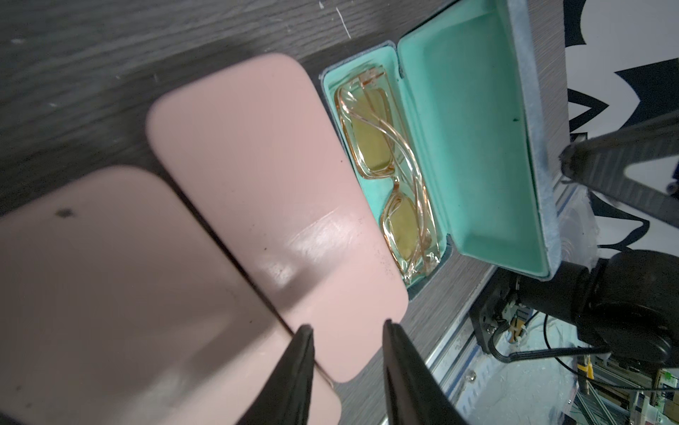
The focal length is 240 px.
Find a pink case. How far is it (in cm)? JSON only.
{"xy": [241, 133], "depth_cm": 9.1}
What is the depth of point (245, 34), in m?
0.12
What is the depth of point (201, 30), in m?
0.11
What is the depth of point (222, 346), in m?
0.09
